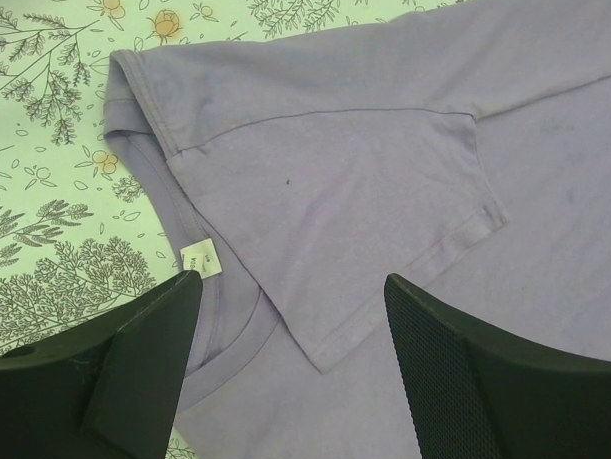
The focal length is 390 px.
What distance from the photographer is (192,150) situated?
0.269 meters

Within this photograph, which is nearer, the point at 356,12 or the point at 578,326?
the point at 356,12

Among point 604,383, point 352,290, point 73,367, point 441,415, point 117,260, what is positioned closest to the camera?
point 604,383

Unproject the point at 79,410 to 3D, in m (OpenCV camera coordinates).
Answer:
(-0.040, 0.032, 0.067)

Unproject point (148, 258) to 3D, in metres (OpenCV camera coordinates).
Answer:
(-0.106, 0.020, 0.262)

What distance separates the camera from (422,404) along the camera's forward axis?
0.106 metres

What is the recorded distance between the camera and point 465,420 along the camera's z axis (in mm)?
80

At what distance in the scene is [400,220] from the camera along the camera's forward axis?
29.8 centimetres

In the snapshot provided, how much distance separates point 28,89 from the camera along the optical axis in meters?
0.250

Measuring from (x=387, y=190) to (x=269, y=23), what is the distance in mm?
150

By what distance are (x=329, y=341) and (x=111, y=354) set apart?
21.9 cm

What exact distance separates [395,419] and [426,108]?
0.237 metres

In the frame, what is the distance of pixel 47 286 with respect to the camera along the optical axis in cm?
24.8

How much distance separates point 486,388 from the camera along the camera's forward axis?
0.234 ft

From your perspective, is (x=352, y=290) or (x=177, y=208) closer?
(x=177, y=208)

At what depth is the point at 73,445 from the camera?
6.7cm

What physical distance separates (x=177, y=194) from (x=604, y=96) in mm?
363

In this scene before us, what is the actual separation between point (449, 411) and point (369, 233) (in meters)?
0.210

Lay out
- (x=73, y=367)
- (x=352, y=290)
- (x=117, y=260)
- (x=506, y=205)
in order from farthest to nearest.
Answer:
(x=506, y=205)
(x=352, y=290)
(x=117, y=260)
(x=73, y=367)

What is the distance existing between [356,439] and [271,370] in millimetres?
83

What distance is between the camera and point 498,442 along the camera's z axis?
6.8 cm

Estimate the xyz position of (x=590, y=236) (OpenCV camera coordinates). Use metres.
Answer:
(0.239, 0.006, 0.333)

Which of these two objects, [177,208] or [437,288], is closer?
[177,208]
